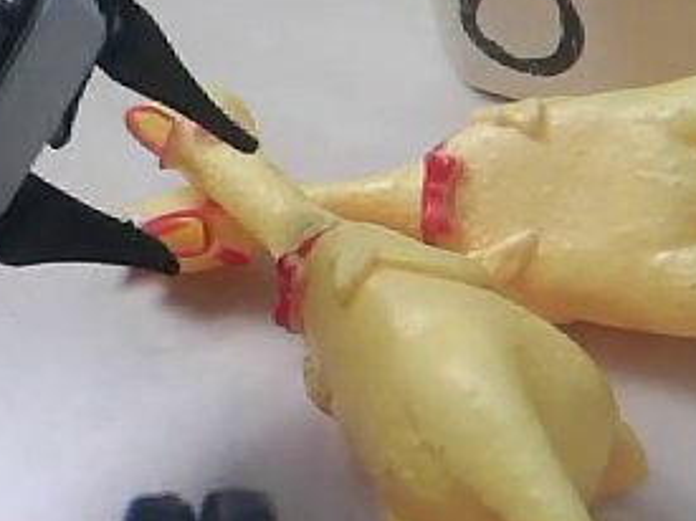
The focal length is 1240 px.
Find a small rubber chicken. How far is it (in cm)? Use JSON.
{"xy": [487, 428], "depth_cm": 34.0}
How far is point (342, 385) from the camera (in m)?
0.400
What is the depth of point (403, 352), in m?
0.370
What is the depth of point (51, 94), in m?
0.341
